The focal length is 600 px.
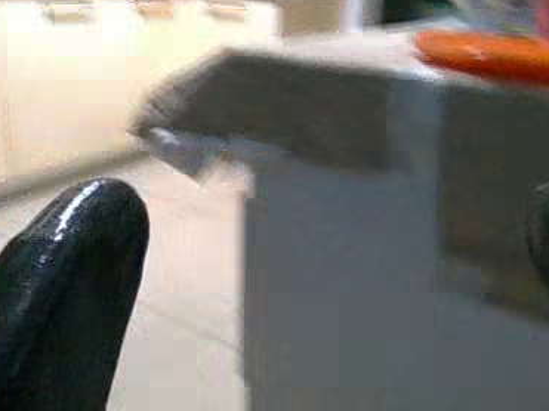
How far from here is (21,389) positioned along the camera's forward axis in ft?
0.201

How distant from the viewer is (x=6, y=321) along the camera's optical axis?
64 mm

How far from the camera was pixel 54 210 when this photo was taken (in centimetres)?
8.4

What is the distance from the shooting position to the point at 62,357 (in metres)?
0.070

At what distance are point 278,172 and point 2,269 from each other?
51.7 centimetres

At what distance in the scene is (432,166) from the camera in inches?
18.96

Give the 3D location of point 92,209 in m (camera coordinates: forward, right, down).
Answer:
(0.087, -0.026, 0.000)

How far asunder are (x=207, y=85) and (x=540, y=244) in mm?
509

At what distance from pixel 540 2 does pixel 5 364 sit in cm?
78.4

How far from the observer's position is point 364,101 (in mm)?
494

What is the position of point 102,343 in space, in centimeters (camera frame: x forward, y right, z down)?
(8.2, -2.3, 1.8)

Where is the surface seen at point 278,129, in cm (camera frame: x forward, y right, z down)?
(55.1, 0.4, -7.1)

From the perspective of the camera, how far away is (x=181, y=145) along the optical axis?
1.997ft

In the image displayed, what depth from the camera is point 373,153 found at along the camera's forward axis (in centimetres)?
51.1

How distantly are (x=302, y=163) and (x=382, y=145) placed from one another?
0.286 ft

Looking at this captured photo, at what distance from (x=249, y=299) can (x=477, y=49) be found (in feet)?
1.197

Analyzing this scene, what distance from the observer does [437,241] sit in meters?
0.510
